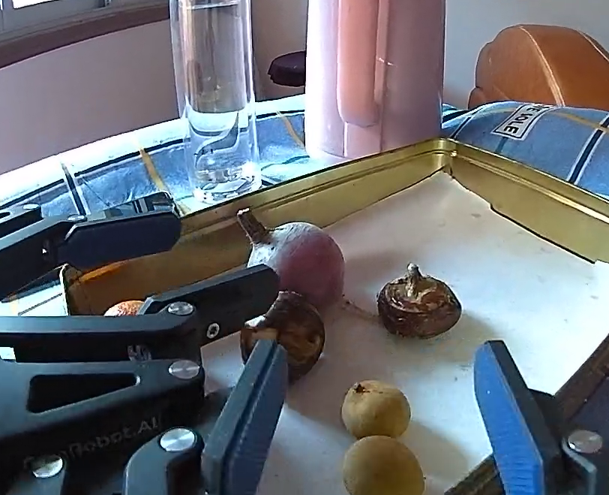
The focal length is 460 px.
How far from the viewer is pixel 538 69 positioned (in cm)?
113.6

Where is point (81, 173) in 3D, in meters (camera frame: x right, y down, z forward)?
(-0.212, -0.066, 0.393)

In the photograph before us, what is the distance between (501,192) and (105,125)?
1486mm

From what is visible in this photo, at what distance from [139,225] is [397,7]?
0.268 metres

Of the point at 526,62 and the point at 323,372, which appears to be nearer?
the point at 323,372

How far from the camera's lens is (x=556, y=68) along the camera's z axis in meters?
1.060

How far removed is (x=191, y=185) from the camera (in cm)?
39.4

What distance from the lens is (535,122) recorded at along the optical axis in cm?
37.6

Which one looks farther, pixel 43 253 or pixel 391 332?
pixel 391 332

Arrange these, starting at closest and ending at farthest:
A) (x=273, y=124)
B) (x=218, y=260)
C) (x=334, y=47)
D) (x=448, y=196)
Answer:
(x=218, y=260), (x=448, y=196), (x=334, y=47), (x=273, y=124)

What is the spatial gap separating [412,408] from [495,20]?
7.906 ft

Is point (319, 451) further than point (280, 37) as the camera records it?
No

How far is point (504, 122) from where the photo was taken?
0.402 meters

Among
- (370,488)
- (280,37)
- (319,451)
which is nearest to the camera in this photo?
(370,488)

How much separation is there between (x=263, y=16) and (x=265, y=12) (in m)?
0.028

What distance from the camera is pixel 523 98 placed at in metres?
1.274

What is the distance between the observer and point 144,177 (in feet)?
1.332

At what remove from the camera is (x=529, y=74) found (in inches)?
47.33

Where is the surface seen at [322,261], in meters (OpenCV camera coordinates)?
(0.008, 0.006, 0.220)

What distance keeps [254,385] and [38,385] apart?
0.050 meters

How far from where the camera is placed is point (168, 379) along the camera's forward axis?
0.098 metres

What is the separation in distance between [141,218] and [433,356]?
0.483 feet

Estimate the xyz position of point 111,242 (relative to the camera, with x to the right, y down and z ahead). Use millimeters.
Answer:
(-81, -2, 180)
